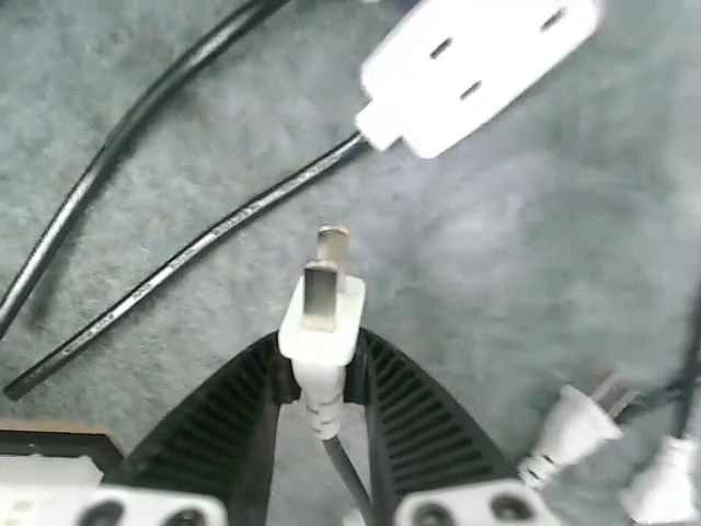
1. What's the distance to pixel 290,283 from the camera position?
0.154 meters.
2. how much behind pixel 377,401 is pixel 188,98
0.027 meters.
3. From this vantage point, how far off is pixel 627,162?
0.148 meters.
4. I want to know how far pixel 152,457 is from the camera.
0.084 meters.
